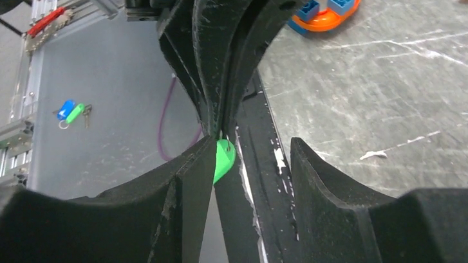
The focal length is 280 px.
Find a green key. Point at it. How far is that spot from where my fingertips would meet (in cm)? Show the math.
Where the fingertips would meet: pixel (251, 142), depth ~ 14.9 cm
Green key: pixel (78, 110), depth ~ 57.7 cm
Ahead = object depth - fingertip depth = 57.7 - 14.9 = 42.8 cm
Right of the fingertips ~ -37.8 cm
Down from the fingertips ~ -1.3 cm
Straight-line distance = sqrt(ahead**2 + right**2 + down**2) = sqrt(42.8**2 + (-37.8)**2 + (-1.3)**2) = 57.1 cm
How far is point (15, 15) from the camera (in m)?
1.361
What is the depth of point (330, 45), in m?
0.477
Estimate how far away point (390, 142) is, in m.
0.390
